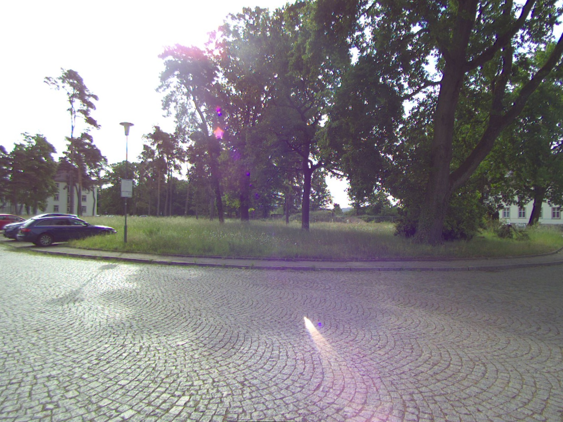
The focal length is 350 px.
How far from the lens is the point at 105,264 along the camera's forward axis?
9.90 metres

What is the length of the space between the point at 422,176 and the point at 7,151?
72.4 meters

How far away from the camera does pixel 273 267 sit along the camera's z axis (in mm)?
10932

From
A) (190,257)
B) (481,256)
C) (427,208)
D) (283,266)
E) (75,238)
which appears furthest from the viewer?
(427,208)

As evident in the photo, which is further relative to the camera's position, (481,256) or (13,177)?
(13,177)

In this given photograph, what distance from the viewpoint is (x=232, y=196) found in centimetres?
4460

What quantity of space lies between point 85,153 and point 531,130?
73.6 metres

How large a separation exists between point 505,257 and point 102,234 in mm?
17329

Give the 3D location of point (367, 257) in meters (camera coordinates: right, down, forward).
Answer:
(3.17, 1.64, 12.91)

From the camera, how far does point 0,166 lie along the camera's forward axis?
5867cm

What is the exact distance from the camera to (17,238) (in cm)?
1949

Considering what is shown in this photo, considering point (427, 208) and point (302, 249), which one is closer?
point (302, 249)

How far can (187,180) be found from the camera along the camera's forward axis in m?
38.3

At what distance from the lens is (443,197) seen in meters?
17.2

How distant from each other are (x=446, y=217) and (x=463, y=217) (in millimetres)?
990

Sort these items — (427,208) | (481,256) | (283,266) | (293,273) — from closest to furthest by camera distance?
(293,273)
(283,266)
(481,256)
(427,208)

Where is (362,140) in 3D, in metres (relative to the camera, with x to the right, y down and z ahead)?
(2.90, -2.42, 12.58)

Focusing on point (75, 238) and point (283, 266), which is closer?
point (283, 266)

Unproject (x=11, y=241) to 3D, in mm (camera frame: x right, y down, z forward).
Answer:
(-13910, 1521, 17188)

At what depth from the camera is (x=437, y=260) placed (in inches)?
500

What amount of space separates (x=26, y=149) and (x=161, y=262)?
79705 millimetres

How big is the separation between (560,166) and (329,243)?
90.9ft

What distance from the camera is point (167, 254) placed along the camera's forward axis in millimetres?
12790
